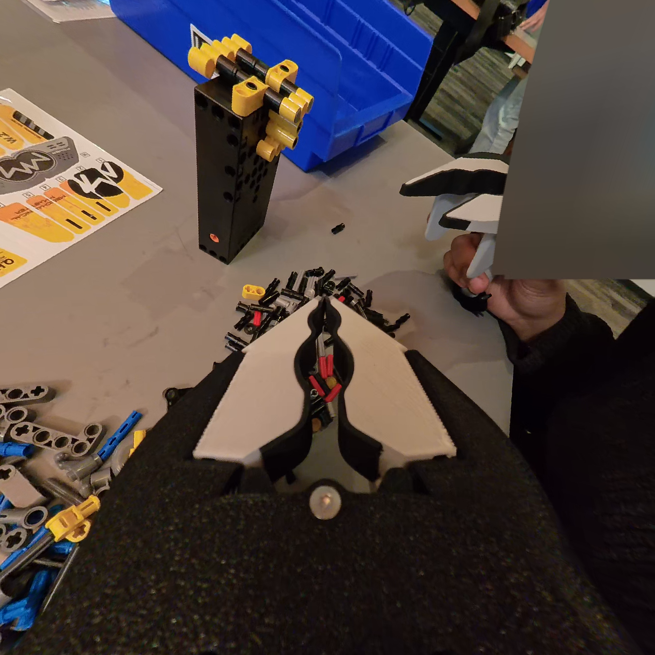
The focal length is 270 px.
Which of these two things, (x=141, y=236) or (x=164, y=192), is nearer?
(x=141, y=236)

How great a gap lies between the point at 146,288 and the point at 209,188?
76mm

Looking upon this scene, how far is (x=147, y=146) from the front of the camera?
22.9cm

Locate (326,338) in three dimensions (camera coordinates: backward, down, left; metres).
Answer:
(-0.208, 0.008, 0.000)

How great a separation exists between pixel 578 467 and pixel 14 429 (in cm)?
32.3

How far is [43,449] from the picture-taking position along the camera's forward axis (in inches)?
5.00

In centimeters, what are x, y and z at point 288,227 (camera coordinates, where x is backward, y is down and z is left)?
(-24.6, -8.9, 3.5)

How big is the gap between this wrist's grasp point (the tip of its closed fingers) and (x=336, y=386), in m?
0.07

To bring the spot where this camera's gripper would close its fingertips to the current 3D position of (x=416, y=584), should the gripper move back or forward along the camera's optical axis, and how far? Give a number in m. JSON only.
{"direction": "back", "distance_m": 0.110}

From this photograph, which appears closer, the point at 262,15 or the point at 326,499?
the point at 326,499

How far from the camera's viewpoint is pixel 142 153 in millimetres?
223

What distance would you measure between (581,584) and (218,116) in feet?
0.60

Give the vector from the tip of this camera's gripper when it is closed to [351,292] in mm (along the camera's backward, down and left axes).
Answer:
(-88, -16, -21)

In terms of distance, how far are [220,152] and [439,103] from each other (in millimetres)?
3423

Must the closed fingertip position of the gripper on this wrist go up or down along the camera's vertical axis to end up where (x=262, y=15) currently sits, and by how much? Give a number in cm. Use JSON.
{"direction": "up", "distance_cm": 22.1}

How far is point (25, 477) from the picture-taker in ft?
0.39

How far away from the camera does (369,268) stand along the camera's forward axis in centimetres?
26.1

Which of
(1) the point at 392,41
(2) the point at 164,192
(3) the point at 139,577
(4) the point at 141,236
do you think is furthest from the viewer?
(1) the point at 392,41

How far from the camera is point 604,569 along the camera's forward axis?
15.9 cm

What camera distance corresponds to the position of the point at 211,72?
0.12 meters

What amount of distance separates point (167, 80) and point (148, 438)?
36.2 cm

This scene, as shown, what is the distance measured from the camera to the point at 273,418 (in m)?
0.07

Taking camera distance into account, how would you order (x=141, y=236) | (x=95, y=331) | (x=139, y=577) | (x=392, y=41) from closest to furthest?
(x=139, y=577) < (x=95, y=331) < (x=141, y=236) < (x=392, y=41)

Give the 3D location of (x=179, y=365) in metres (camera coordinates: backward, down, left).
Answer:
(-0.165, 0.023, 0.089)

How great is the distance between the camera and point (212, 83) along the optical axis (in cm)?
12.3
